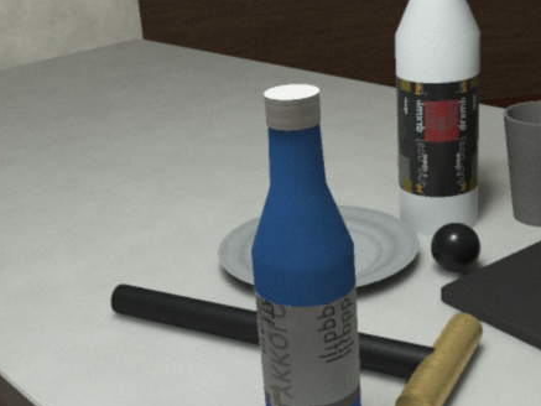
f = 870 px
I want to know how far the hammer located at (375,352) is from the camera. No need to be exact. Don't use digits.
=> Sixty-one centimetres.
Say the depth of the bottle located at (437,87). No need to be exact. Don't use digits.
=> Seventy-seven centimetres.
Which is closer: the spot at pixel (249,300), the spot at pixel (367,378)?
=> The spot at pixel (367,378).
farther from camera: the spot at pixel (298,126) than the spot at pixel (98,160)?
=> Nope.
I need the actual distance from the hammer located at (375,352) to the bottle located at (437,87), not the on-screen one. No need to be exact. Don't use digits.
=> Twenty-seven centimetres.
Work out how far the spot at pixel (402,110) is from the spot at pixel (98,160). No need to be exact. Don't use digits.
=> Forty-six centimetres.
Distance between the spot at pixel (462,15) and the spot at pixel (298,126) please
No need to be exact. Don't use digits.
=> Thirty-six centimetres.
